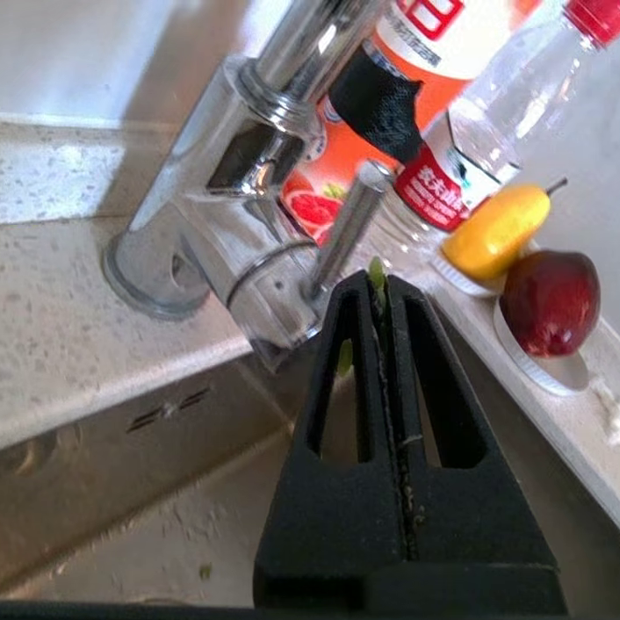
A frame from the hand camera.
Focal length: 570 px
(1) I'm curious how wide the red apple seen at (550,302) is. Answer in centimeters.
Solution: 7.7 cm.
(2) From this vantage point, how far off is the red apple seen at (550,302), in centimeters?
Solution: 45.1 cm.
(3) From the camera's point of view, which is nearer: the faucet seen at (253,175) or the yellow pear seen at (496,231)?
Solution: The faucet.
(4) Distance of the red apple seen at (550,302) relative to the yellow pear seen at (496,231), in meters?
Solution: 0.075 m.
